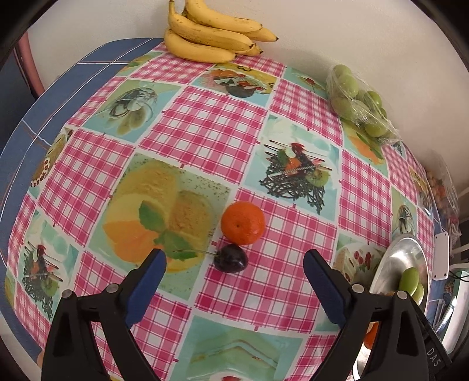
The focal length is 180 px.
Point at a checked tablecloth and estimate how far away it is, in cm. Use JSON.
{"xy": [205, 123], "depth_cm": 20.3}
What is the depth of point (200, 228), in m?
0.162
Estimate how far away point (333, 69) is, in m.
0.235
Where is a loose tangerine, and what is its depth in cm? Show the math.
Location: (242, 222)
Opposite edges: (224, 212), (262, 234)
Span in pixels = √((262 - 224)² + (234 - 212)²) = 44 px
True span ≈ 3.6 cm
Depth = focal length · true span / span in pixels = 180 · 3.6 / 44 = 14.7 cm
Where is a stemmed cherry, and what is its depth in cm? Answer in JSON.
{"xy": [230, 259], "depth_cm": 13.6}
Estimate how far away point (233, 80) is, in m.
0.242
